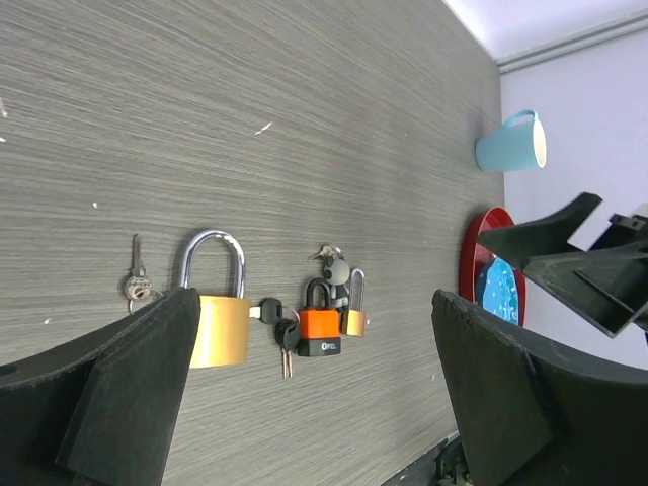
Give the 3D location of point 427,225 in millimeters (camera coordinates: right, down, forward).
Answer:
(149, -29, 577)

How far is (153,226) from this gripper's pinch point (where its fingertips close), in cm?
16.9

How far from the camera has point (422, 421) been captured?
0.54 metres

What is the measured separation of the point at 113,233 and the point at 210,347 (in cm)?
9.9

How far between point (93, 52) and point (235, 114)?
0.11 metres

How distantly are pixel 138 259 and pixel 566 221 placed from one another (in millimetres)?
342

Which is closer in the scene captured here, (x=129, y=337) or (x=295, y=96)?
(x=129, y=337)

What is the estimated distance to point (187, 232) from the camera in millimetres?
289

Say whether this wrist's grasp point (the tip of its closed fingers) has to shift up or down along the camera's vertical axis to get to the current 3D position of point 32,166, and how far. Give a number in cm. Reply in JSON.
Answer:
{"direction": "up", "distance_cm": 6.2}

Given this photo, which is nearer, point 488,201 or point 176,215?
point 176,215

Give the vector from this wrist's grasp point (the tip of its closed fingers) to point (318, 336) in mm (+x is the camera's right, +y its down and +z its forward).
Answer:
(-3, 64, 210)

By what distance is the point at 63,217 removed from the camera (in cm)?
23.0

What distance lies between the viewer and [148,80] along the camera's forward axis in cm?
27.2

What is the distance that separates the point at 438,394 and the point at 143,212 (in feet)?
1.61

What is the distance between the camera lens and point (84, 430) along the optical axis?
0.247 feet

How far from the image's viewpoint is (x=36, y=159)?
0.22 m

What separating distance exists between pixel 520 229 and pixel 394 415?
27.8 centimetres

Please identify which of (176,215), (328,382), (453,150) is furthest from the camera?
(453,150)

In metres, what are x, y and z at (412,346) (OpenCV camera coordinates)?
(0.116, 0.135, 0.527)

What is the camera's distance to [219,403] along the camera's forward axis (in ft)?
0.99

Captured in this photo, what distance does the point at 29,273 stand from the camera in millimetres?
217

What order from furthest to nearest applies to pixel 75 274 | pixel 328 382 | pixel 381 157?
1. pixel 381 157
2. pixel 328 382
3. pixel 75 274

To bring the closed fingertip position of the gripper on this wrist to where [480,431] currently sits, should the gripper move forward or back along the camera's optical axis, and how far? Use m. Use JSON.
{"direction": "back", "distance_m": 0.044}

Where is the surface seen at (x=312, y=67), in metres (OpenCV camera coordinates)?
(-0.013, -0.181, 0.403)

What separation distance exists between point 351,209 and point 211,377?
23.0cm

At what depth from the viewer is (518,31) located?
0.80 meters

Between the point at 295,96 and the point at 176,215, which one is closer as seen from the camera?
the point at 176,215
